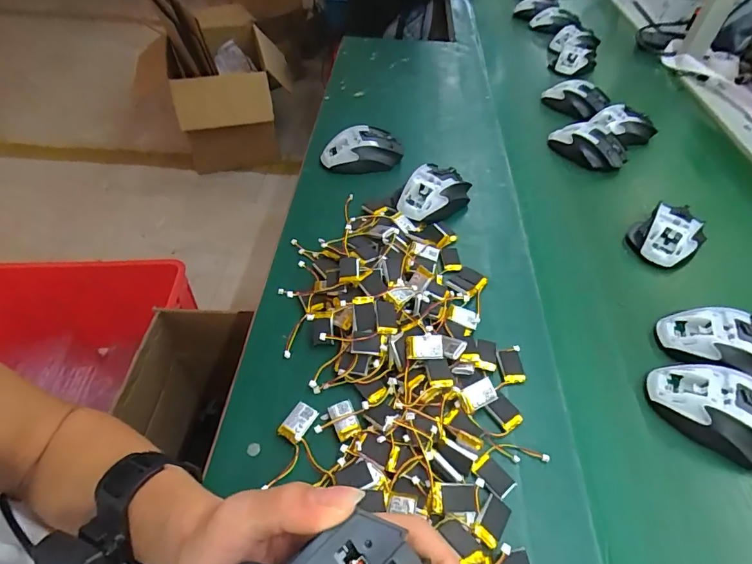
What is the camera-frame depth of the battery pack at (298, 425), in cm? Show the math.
Opposite edges: (309, 405), (286, 439)
Physical span across the line of sight ≈ 3.4 cm
Apparent span = √((309 − 286)² + (439 − 405)²) = 41 px
Focal length ≈ 440 px
Depth = focal length × physical span / apparent span = 440 × 3.4 / 41 = 36.5 cm
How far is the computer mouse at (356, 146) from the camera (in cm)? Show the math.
Opposite edges: (320, 155), (403, 155)
Physical span across the line of sight ≈ 11.7 cm
Apparent span = 403 − 320 = 83 px
Depth = focal length × physical span / apparent span = 440 × 11.7 / 83 = 62.0 cm
